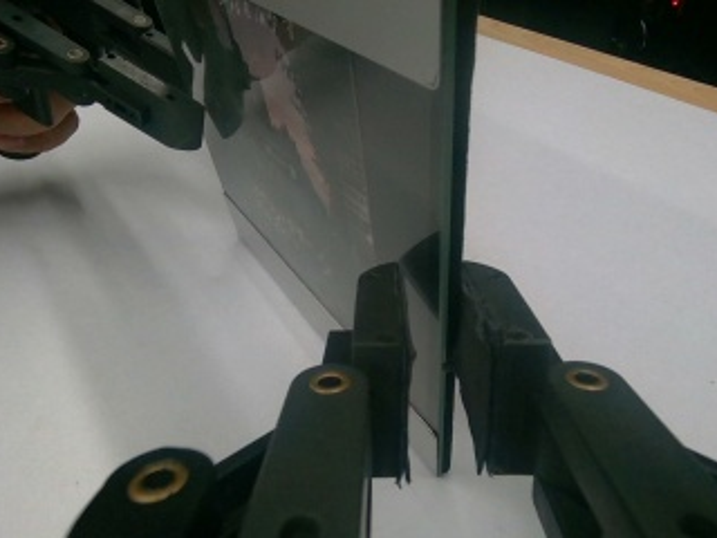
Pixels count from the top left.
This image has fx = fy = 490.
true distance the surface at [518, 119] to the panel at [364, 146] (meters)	0.277
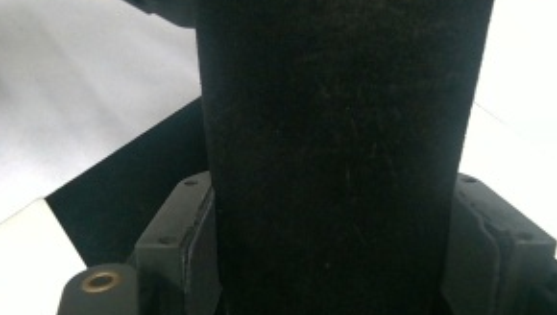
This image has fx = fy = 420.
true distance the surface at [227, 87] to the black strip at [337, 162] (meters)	0.023
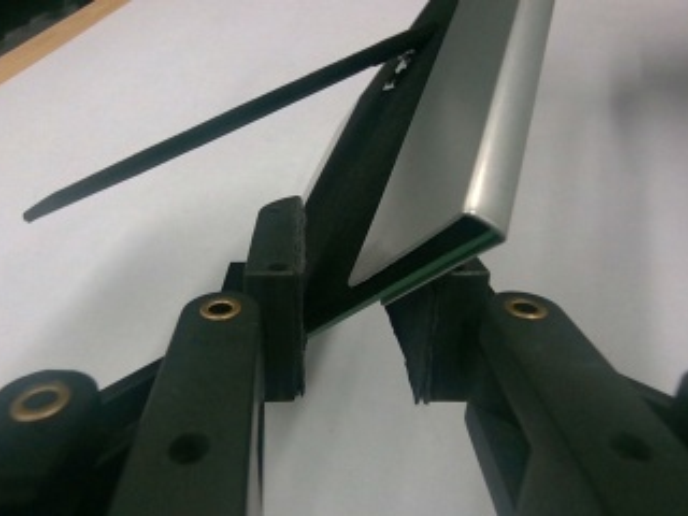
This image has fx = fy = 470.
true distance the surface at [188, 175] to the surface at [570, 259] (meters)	0.212
